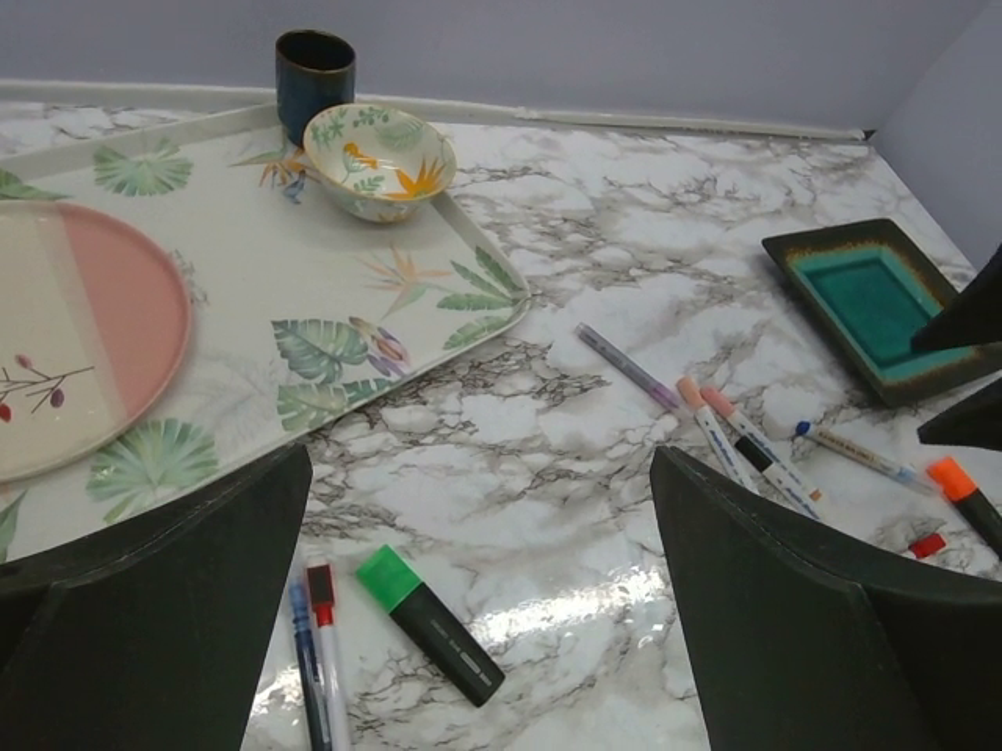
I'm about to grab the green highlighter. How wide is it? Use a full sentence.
The real width of the green highlighter is roughly 1.0 in.

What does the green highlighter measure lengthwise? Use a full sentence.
The longest side of the green highlighter is approximately 4.1 in.

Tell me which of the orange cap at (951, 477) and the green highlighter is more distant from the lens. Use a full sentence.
Of the orange cap at (951, 477) and the green highlighter, the more distant from the viewpoint is the orange cap.

